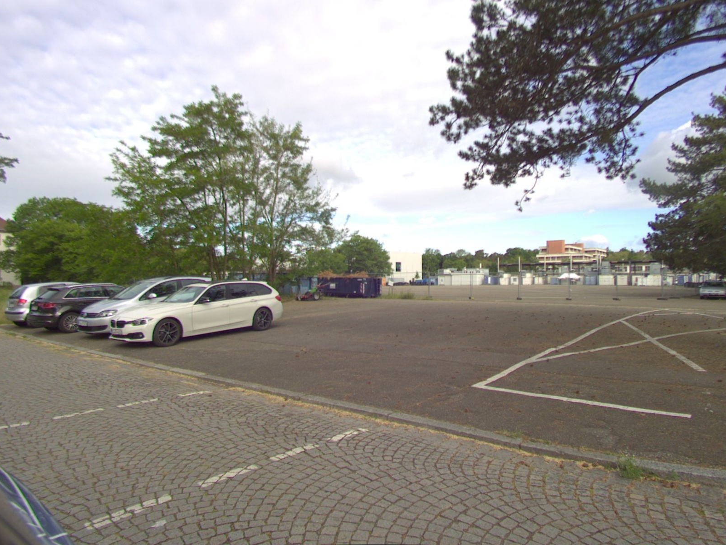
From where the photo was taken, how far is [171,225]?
20897 millimetres

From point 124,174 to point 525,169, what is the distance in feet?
57.3

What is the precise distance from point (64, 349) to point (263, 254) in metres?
10.4

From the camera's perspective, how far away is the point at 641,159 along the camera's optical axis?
13255 millimetres

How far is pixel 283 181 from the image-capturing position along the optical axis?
27.9 m

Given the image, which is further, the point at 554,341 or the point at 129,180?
the point at 129,180

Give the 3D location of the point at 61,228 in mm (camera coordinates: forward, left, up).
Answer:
(75660, 48958, 6945)

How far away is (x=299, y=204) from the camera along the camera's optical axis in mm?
25009

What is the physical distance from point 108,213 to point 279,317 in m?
11.5

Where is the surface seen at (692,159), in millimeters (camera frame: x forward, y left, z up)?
(38398, -28772, 9618)

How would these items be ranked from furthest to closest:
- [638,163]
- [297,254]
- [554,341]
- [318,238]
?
[297,254]
[318,238]
[638,163]
[554,341]

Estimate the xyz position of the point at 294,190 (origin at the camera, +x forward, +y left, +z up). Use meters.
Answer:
(26.46, 3.98, 4.63)

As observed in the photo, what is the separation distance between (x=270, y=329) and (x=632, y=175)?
12.1m

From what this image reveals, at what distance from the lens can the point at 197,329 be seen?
11.4 meters

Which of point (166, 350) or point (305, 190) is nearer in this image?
point (166, 350)

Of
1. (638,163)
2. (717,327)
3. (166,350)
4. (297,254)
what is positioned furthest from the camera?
(297,254)

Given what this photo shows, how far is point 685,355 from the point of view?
25.1 ft

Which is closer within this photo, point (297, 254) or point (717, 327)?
point (717, 327)

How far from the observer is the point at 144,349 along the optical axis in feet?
34.8

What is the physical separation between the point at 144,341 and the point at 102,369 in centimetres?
185

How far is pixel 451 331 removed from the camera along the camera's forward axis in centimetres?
1179

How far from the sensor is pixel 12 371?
8272 mm

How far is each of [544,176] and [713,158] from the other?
3648cm
